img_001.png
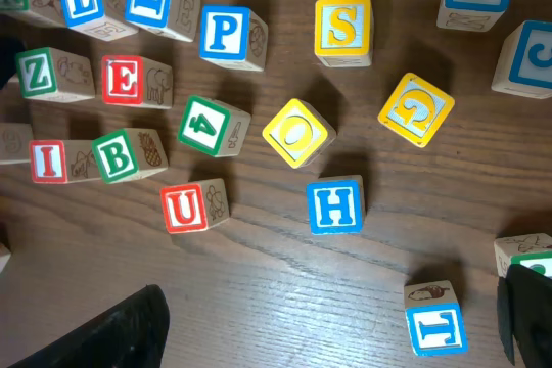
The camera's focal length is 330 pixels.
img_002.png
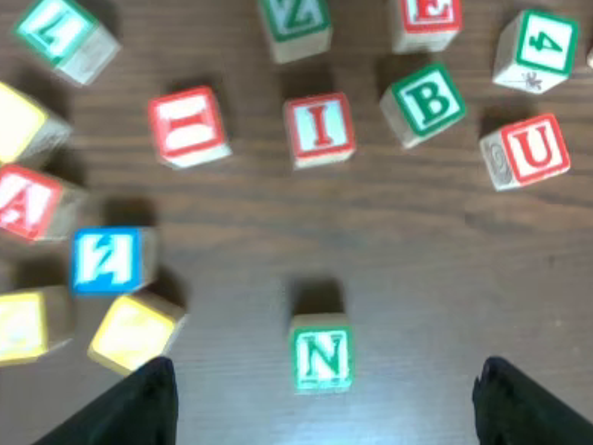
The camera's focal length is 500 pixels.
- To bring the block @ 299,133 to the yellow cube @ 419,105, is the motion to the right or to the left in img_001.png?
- right
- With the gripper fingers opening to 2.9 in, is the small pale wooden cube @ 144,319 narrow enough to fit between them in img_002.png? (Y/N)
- Y
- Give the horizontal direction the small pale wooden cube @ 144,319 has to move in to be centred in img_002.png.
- right
